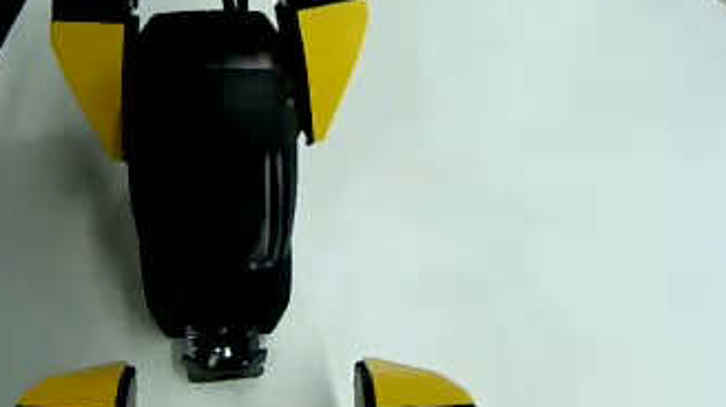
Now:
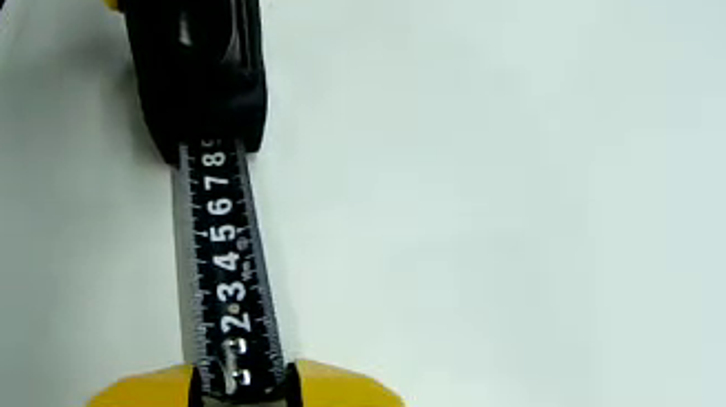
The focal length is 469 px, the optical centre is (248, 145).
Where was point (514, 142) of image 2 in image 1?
[540, 301]
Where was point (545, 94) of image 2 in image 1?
[572, 237]
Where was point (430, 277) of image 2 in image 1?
out of view
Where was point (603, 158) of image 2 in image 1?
[622, 309]
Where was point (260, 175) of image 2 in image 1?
[277, 349]
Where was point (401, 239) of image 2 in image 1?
out of view
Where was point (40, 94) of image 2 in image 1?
[26, 211]
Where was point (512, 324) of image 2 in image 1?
out of view
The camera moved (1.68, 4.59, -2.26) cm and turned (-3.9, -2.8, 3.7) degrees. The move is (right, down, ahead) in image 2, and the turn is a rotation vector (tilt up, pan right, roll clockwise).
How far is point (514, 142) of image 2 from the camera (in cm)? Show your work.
Match in image 1: (540, 301)
Lens distortion: too large to triangulate
Depth by eye ≈ 17.6 cm
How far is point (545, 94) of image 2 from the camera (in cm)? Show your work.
Match in image 1: (572, 237)
Lens distortion: too large to triangulate
Depth by eye ≈ 19.4 cm
